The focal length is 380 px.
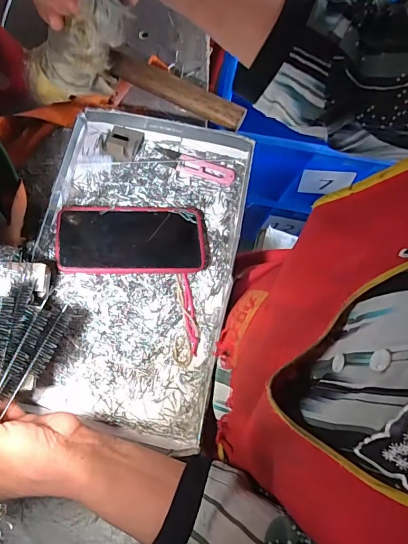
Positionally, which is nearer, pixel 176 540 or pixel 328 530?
pixel 328 530

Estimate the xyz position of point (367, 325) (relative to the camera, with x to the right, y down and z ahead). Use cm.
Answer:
(9.7, 3.3, 25.7)

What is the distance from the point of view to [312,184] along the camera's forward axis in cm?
90.5

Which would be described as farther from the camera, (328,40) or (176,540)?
(328,40)

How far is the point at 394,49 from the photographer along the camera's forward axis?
0.292 metres

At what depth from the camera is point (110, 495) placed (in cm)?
26.1

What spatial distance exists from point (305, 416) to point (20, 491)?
0.670 ft

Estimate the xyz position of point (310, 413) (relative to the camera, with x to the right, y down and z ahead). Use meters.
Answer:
(0.066, 0.093, 0.265)

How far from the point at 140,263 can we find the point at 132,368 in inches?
4.44

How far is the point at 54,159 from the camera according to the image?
45.3 centimetres

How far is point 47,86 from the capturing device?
30.7 cm

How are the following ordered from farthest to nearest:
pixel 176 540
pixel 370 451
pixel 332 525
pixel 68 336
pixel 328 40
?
1. pixel 68 336
2. pixel 328 40
3. pixel 176 540
4. pixel 332 525
5. pixel 370 451

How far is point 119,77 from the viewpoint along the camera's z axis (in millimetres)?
485

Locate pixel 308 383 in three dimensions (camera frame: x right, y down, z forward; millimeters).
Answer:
(75, 86, 308)

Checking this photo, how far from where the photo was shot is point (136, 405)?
0.386 metres

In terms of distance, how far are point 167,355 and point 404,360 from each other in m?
0.238

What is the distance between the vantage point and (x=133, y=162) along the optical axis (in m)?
0.458

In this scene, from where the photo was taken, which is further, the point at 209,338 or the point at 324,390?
the point at 209,338

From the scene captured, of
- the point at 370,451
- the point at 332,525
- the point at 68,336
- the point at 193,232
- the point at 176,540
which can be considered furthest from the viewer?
the point at 193,232

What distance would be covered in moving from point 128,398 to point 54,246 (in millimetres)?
182

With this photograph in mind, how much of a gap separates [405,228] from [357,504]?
0.509 ft

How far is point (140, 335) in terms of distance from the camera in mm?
406

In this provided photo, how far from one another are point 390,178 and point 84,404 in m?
0.327
